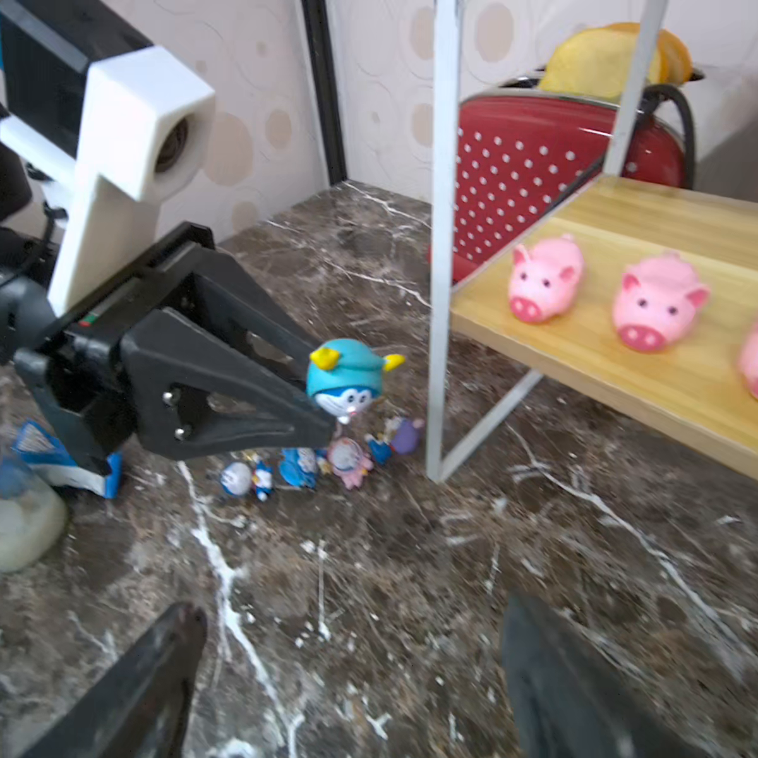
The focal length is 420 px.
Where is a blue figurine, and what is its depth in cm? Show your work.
Pixel: (346, 369)
Edge pixels: (320, 346), (379, 396)
Size in pixels = sqrt((379 - 320)^2 + (396 - 346)^2) = 77 px
Actual size ≈ 2.8 cm
Depth = focal length * actual size / size in pixels = 420 * 2.8 / 77 = 15.3 cm
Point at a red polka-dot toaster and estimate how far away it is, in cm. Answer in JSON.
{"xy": [531, 135], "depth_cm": 36.7}
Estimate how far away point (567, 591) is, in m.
0.278
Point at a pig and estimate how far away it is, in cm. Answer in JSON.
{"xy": [662, 298], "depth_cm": 18.0}
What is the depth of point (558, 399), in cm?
38.8
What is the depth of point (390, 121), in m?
0.726
